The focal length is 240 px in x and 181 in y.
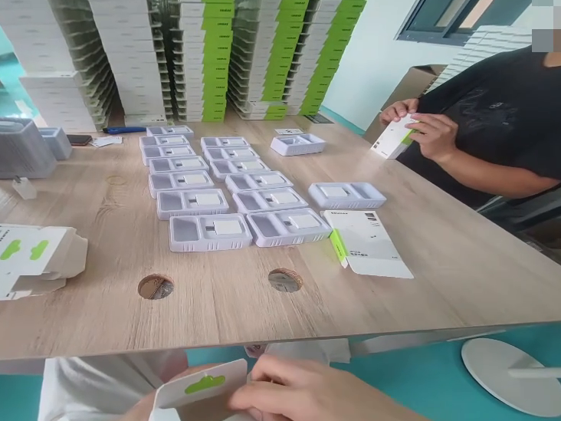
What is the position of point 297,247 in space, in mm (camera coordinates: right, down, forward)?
(27, 91, 450)

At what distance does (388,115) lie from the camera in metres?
0.863

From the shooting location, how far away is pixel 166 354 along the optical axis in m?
0.440

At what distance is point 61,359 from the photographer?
0.286m

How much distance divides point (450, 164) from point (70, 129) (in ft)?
3.689

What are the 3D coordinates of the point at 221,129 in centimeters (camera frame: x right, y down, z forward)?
(-21.2, -38.3, 87.5)

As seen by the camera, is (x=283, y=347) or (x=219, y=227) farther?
(x=283, y=347)

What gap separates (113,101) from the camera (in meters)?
0.904

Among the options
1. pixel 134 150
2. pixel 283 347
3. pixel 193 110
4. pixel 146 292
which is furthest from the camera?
pixel 193 110

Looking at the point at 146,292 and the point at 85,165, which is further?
the point at 85,165

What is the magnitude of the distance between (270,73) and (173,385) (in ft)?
3.910

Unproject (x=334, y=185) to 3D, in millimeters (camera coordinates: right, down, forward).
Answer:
(115, -72, 626)

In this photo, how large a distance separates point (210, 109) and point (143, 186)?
1.845ft

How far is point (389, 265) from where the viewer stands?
1.392 ft

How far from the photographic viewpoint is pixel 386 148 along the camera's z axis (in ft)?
2.904

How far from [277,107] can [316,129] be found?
0.185 m

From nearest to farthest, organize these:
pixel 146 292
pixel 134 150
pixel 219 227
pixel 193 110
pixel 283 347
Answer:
pixel 146 292, pixel 219 227, pixel 283 347, pixel 134 150, pixel 193 110

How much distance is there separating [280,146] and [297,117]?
1.525ft

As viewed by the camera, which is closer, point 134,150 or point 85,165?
point 85,165

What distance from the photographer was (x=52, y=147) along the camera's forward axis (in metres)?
0.478

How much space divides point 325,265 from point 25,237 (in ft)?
1.480

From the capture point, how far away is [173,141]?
687 mm

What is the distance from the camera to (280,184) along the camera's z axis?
591 mm
